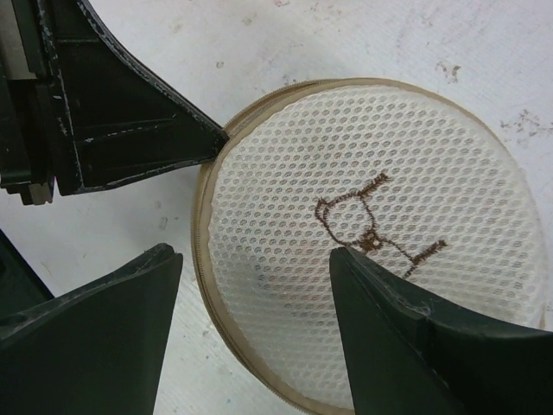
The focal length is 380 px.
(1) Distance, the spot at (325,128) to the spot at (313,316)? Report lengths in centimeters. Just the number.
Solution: 8.8
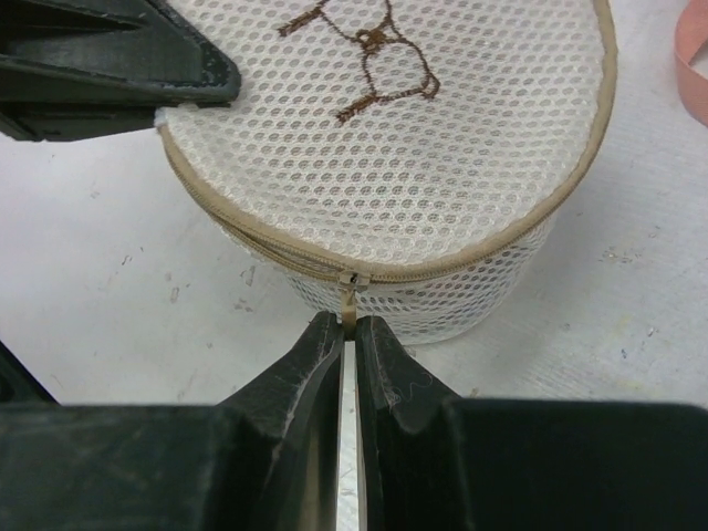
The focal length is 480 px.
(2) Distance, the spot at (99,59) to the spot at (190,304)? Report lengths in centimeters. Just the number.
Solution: 20.8
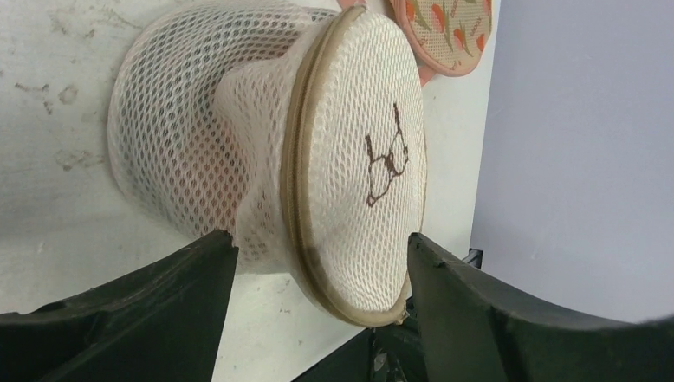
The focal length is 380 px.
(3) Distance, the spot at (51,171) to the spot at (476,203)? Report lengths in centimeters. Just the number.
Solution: 71.3
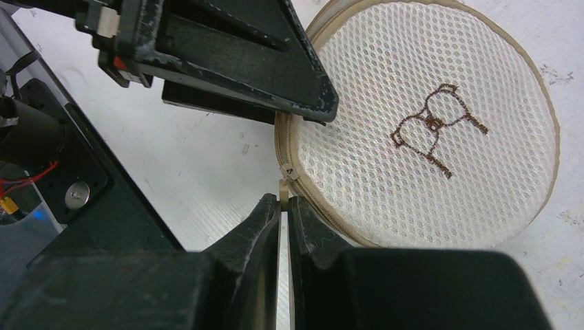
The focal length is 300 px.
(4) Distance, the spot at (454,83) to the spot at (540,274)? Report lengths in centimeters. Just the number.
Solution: 17.8
